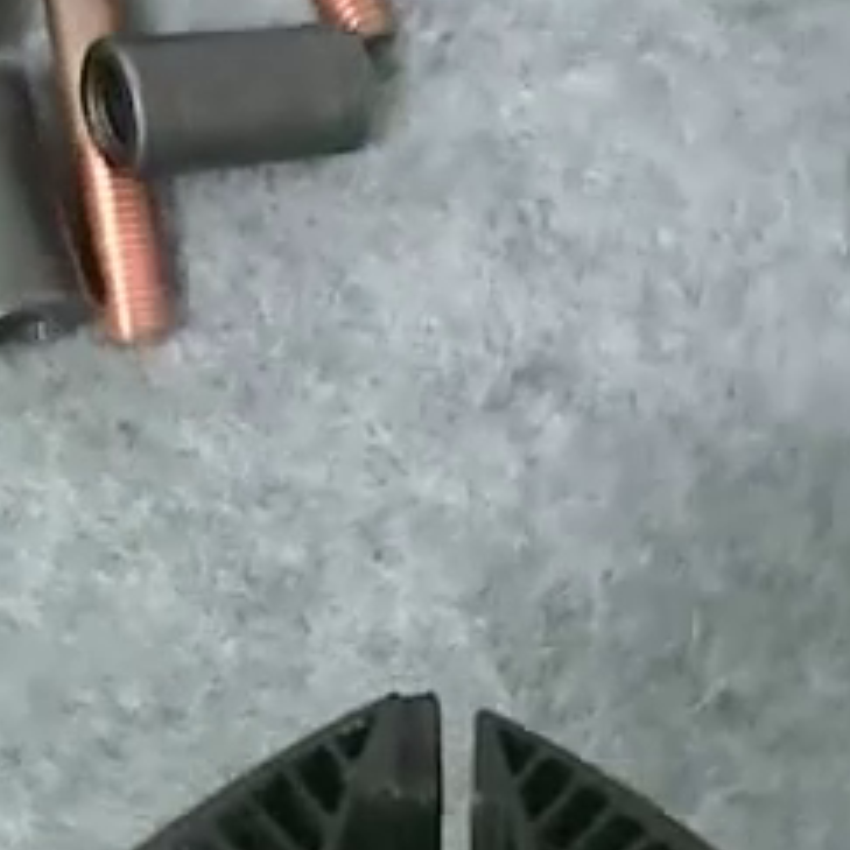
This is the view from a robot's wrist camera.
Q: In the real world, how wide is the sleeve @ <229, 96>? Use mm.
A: 17 millimeters
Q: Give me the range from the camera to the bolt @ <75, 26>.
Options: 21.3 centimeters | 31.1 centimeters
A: 21.3 centimeters
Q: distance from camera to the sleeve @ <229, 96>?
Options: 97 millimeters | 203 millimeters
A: 203 millimeters
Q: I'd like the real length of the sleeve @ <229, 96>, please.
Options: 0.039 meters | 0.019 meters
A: 0.039 meters
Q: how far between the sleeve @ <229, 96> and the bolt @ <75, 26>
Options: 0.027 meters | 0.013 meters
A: 0.027 meters
